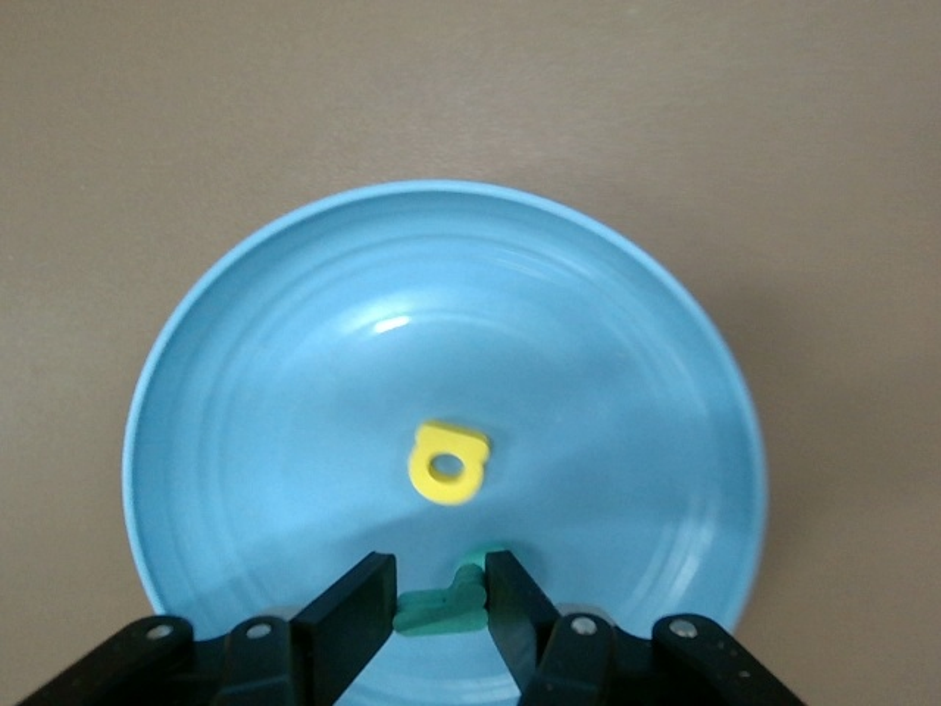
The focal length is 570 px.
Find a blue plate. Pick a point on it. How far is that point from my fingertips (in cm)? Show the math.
Where the fingertips would meet: at (439, 575), depth ≈ 16.4 cm
Blue plate: at (390, 308), depth ≈ 18.5 cm
Forward = object depth − fingertip depth = 18.5 − 16.4 = 2.1 cm
Right of the fingertips ≈ -1.7 cm
Down from the fingertips ≈ -7.9 cm
Distance = √(forward² + right² + down²) = √(2.1² + (-1.7)² + (-7.9)²) = 8.3 cm
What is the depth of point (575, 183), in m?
0.182
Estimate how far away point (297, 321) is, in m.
0.185
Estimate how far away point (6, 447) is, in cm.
20.4
